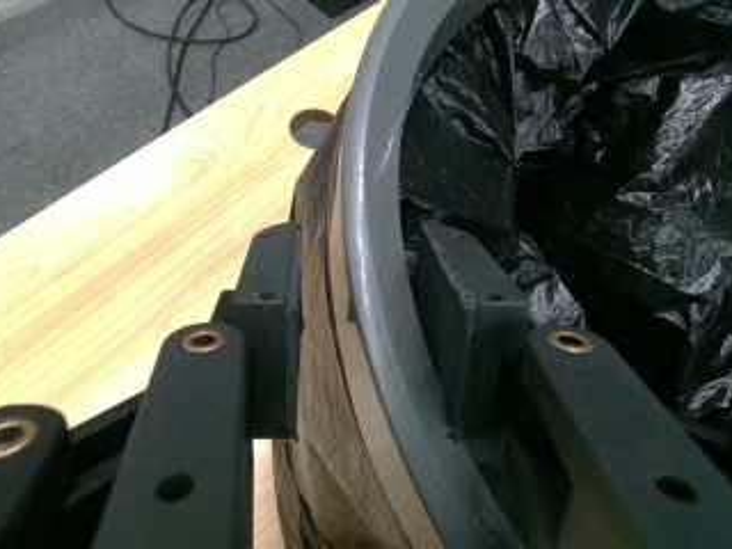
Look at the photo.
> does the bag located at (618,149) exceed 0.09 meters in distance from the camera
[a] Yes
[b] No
a
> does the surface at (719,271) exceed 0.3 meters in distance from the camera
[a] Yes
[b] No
b
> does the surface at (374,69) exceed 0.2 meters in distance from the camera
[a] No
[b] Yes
a
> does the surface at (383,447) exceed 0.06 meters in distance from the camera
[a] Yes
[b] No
a
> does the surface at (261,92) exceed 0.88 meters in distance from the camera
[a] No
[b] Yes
a
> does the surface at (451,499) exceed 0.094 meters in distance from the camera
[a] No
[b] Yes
a
